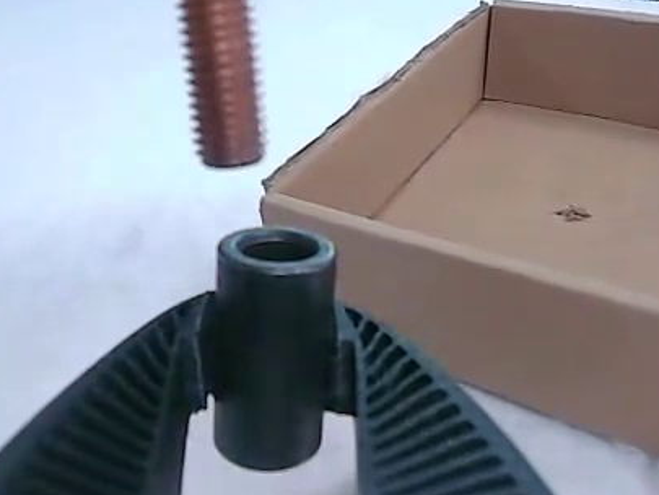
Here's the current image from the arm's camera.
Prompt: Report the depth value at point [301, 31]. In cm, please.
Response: I'd say 40.9 centimetres.

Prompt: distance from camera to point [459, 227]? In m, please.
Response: About 0.241 metres from the camera.

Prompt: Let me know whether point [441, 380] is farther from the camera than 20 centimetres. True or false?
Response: False

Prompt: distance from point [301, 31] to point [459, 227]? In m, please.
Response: It comes to 0.212 metres.

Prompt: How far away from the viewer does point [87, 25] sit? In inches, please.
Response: Point [87, 25] sits about 18.0 inches away.

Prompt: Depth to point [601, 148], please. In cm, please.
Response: Roughly 27.0 centimetres from the viewpoint.

